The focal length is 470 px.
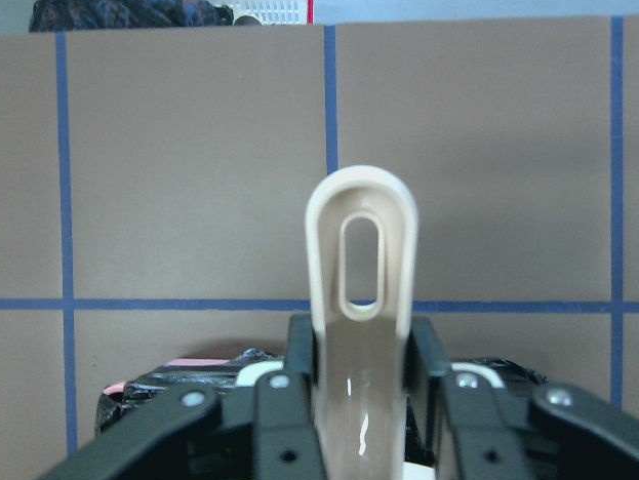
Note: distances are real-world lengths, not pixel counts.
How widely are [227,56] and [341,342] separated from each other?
0.328 metres

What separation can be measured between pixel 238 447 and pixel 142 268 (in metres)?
0.338

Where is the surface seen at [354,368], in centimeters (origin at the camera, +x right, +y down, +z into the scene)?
(1.2, 4.3, 15.8)

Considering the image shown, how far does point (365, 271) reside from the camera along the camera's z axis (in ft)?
1.307

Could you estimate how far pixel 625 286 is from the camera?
0.386 m

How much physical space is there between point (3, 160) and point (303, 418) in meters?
0.442

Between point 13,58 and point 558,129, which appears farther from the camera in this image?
point 13,58

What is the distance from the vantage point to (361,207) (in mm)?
144

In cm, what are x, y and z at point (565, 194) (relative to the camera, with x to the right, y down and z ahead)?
(20.3, -3.8, 38.9)

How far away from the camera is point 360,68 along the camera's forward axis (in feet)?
1.321

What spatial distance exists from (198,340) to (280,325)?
72 mm

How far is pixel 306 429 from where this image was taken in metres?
0.090

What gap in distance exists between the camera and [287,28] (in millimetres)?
405

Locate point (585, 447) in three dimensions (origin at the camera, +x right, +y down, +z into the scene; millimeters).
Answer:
(53, 42, 95)

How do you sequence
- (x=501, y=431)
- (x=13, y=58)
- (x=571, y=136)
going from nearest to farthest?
(x=501, y=431) → (x=571, y=136) → (x=13, y=58)

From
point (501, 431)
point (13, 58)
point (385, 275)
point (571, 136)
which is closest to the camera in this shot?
point (501, 431)

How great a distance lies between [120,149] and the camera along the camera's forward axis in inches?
16.31

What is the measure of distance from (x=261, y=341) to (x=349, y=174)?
0.297 meters

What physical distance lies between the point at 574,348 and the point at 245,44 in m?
0.376

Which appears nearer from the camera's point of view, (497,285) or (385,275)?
(385,275)

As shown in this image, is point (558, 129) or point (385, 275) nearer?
point (385, 275)

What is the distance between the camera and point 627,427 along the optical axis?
0.093m

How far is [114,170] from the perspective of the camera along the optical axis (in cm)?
41.4
